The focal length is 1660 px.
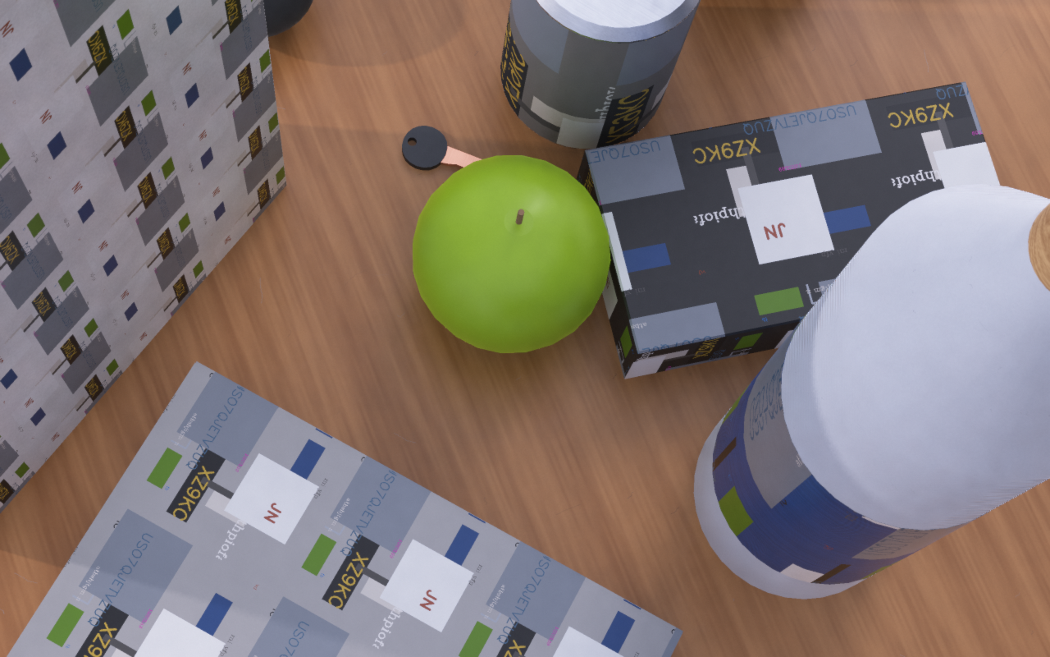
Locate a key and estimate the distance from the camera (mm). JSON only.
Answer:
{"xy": [432, 150], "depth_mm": 722}

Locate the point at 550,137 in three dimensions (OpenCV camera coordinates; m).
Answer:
(0.011, -0.083, 0.723)

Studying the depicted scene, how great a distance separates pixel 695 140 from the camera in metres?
0.695

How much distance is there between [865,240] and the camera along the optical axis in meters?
0.688

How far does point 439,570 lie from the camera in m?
0.643

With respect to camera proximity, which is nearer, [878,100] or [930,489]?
[930,489]

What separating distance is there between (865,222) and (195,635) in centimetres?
31.7

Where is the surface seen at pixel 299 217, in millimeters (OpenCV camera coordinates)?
(-97, -48, 711)

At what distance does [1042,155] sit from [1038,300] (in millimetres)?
360

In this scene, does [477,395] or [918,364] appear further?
[477,395]

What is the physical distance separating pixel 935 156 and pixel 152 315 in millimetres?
333

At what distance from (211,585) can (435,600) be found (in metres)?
0.086

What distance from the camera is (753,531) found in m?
0.623

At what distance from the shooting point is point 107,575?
0.631 meters

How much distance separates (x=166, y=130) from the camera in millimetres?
557

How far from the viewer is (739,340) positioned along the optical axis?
0.683 metres

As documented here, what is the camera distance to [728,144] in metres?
0.696

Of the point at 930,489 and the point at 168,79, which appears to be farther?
the point at 168,79
